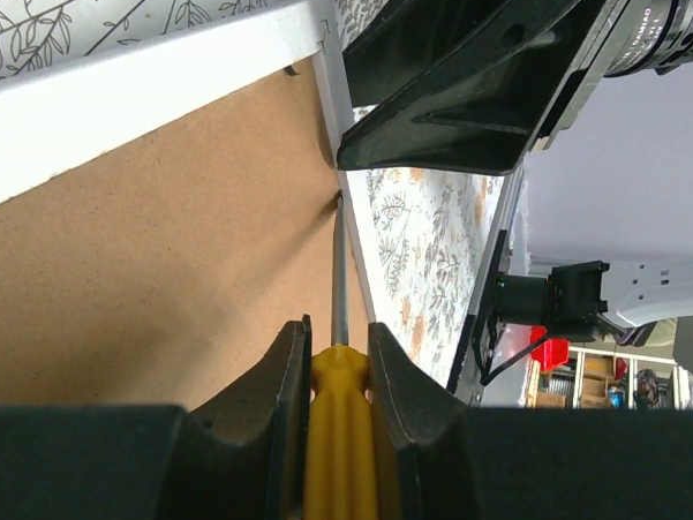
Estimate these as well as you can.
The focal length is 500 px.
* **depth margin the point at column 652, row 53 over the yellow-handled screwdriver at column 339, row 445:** 0.111 m
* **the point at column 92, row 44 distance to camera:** 0.131 m
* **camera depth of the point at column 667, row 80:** 0.679 m
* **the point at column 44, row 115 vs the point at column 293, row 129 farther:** The point at column 293, row 129
